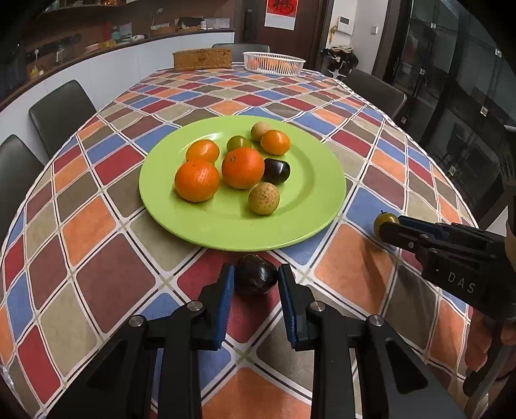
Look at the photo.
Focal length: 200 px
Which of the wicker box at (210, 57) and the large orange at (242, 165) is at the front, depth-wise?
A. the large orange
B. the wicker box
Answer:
A.
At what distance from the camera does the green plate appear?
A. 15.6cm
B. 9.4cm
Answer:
A.
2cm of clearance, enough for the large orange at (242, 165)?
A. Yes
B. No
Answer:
B.
